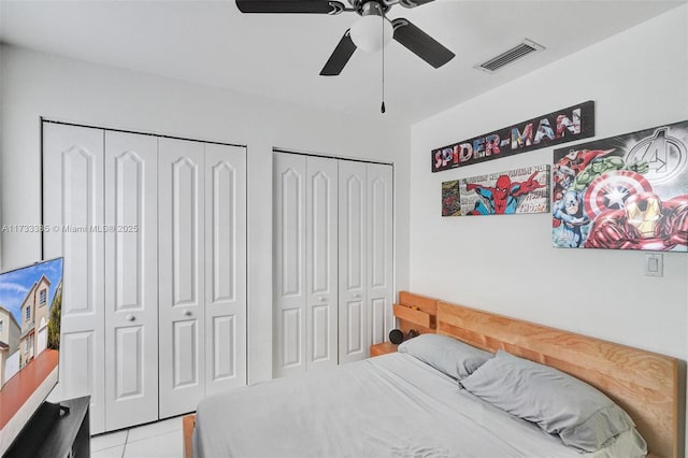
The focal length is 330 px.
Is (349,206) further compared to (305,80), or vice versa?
(349,206)

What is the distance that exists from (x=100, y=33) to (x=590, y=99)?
298 centimetres

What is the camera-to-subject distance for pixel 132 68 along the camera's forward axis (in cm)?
236

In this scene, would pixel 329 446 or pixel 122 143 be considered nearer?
pixel 329 446

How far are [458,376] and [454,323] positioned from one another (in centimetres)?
64

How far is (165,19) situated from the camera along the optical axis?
1.81m

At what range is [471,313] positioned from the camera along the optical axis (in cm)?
261

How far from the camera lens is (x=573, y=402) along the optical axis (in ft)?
5.23

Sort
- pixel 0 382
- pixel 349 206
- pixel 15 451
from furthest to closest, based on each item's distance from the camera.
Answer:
pixel 349 206
pixel 15 451
pixel 0 382

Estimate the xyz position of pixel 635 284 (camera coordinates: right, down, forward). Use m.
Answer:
(1.61, 0.30, 1.81)

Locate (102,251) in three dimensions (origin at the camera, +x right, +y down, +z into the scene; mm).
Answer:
(-1719, 157, 2336)

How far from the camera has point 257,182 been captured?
9.25 ft

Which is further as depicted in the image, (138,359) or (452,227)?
(452,227)

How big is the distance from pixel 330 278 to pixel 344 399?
54.6 inches

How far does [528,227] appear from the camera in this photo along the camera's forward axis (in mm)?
2352

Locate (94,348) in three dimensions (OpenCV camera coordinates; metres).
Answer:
(-1.76, 0.84, 2.31)

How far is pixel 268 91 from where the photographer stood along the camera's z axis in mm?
2742

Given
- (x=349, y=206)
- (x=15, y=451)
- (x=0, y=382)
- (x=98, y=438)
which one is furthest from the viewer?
(x=349, y=206)

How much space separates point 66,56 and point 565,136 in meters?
3.34

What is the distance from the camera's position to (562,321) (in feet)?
7.00

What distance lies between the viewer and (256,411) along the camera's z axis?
1.77m

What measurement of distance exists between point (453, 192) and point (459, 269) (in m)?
0.69

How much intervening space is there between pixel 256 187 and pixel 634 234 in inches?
101
